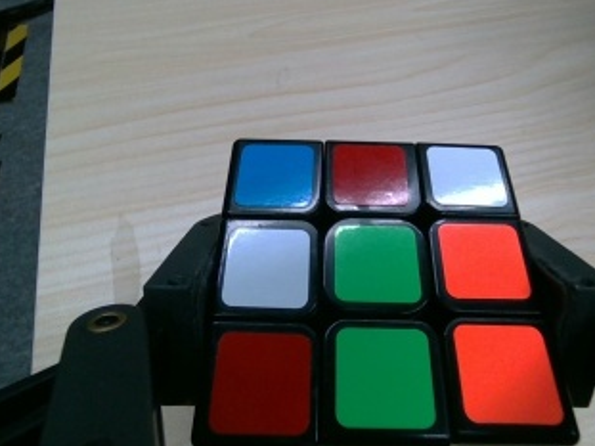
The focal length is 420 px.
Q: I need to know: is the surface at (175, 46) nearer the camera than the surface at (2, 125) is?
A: yep
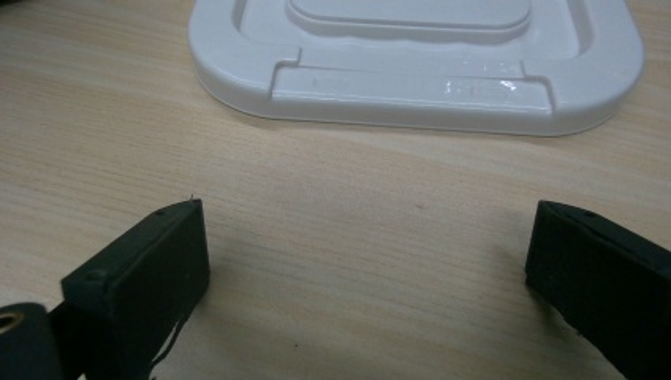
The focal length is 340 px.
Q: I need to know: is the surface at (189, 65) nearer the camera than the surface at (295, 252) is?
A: nope
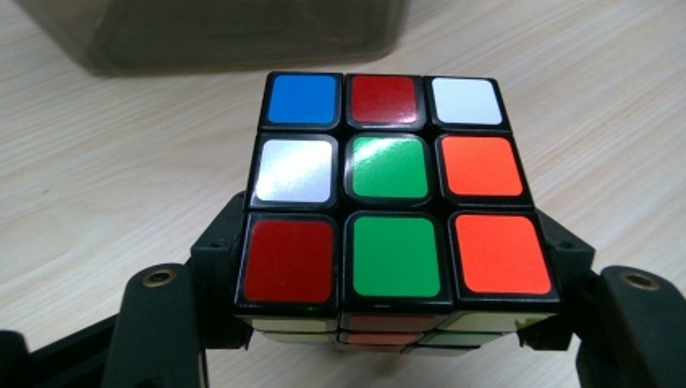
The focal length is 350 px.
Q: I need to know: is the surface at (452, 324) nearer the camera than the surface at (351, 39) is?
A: yep
